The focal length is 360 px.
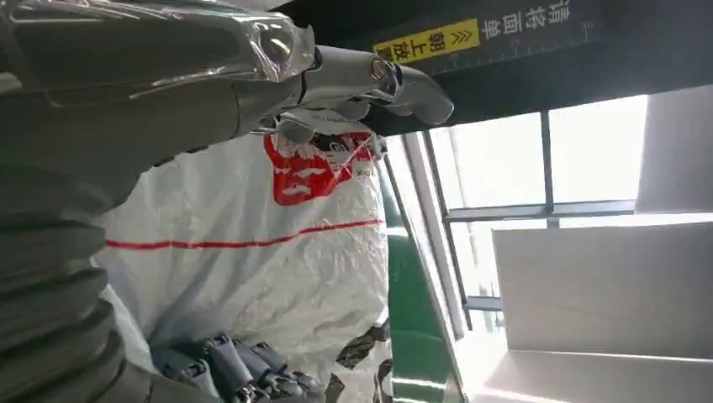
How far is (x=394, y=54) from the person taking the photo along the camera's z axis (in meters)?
0.345
